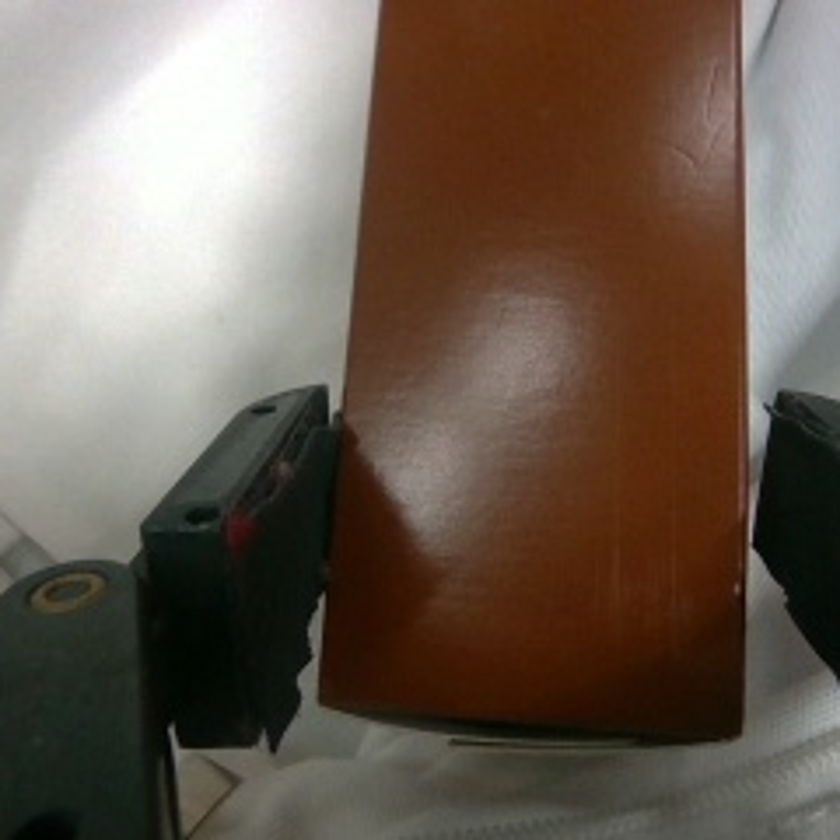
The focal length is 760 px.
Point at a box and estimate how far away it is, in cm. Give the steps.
Position in the image: (544, 369)
Opposite edges: (347, 364), (746, 372)
Size in the image = √((746 − 347)² + (372 − 364)²) = 399 px
Actual size ≈ 4.3 cm
Depth = focal length × actual size ÷ size in the image = 760 × 4.3 ÷ 399 = 8.2 cm
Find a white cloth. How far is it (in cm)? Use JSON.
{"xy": [33, 264], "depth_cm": 15.8}
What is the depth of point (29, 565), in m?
0.162
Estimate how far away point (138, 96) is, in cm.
16.1
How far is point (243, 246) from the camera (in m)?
0.163
